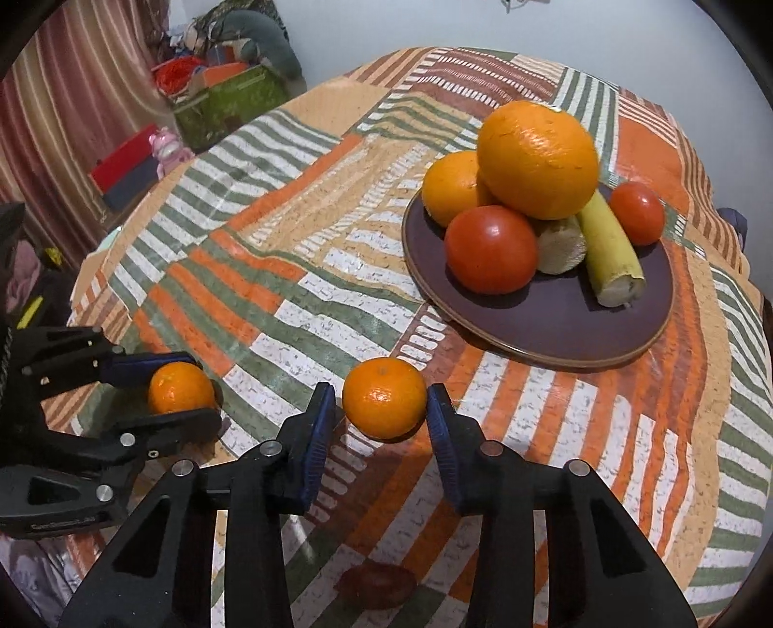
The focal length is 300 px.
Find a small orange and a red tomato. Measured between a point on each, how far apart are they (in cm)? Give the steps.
Small orange: pixel (385, 393), depth ≈ 10.5 cm
Red tomato: pixel (489, 240), depth ≈ 12.8 cm
Difference across the image ≈ 8.0 cm
Depth difference = 12.8 − 10.5 = 2.3 cm
Distance = √(difference across the image² + depth difference²) = √(8.0² + 2.3²) = 8.3 cm
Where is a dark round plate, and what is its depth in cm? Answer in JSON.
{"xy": [554, 323], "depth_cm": 13.7}
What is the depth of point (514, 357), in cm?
13.1
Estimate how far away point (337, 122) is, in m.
0.306
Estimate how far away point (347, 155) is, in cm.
27.8
